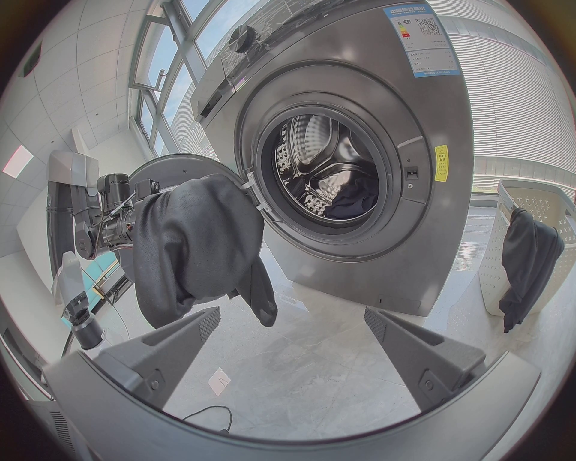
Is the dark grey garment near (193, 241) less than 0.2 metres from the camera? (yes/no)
Yes
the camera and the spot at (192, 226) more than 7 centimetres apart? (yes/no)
Yes
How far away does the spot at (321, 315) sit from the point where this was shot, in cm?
53.6 centimetres
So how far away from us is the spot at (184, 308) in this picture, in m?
0.126 metres
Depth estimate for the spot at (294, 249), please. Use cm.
52.2 centimetres
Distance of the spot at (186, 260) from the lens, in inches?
5.2 inches
